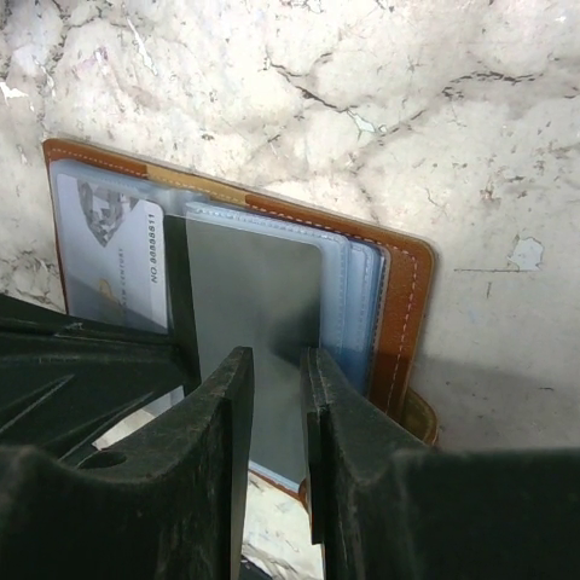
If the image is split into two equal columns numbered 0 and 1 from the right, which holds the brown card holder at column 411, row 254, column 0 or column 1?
Column 0.
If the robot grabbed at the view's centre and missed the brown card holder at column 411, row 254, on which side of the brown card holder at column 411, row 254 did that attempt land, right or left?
Left.
